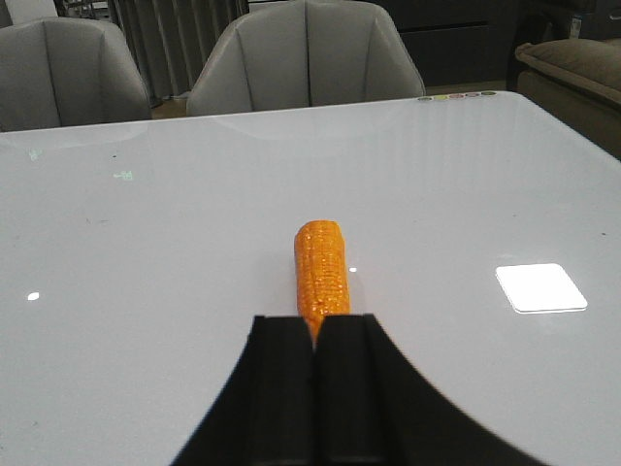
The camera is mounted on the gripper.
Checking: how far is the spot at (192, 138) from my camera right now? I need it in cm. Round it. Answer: Approx. 78 centimeters.
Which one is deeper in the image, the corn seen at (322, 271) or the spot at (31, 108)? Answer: The spot at (31, 108).
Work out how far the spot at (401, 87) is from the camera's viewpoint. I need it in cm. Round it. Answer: Approx. 92 centimeters.
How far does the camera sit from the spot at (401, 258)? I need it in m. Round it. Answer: Approx. 0.44 meters.
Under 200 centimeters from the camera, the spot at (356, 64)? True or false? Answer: True.
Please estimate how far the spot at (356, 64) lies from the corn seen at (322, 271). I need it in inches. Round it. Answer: Approx. 28 inches.
